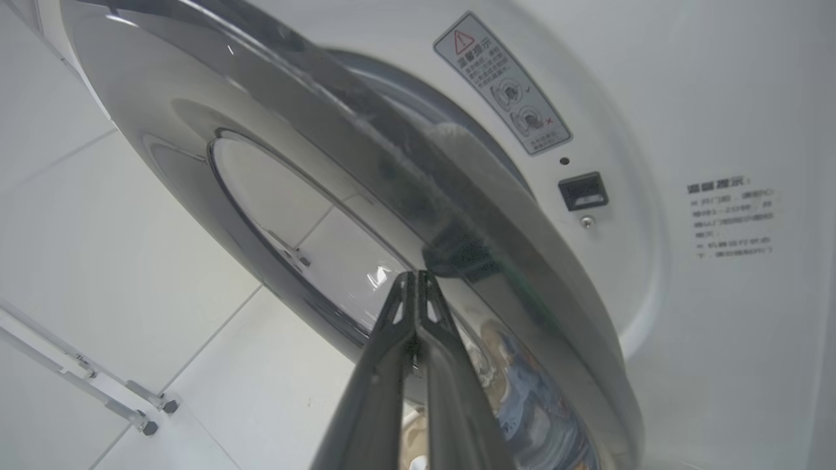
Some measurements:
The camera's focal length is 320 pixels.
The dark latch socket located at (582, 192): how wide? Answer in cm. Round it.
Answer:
~2 centimeters
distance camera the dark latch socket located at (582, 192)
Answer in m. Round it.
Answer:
~0.18 meters
